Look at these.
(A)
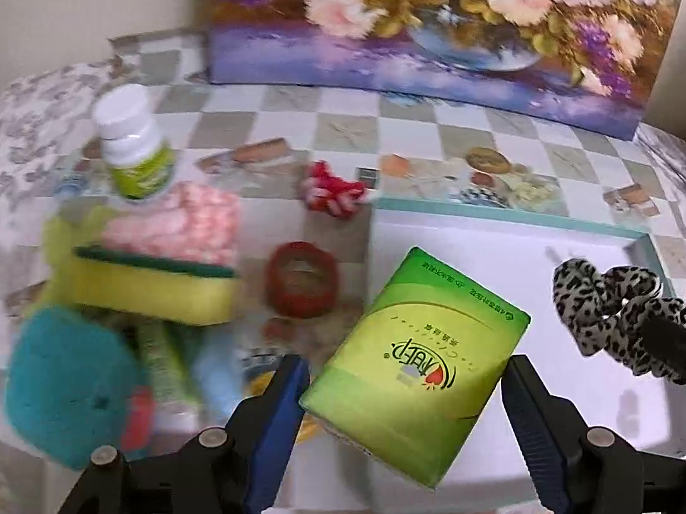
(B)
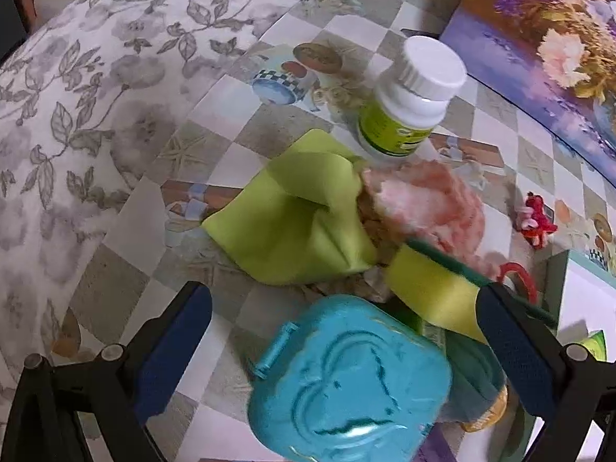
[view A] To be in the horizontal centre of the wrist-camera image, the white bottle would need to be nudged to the right.
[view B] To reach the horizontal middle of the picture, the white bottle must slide left.
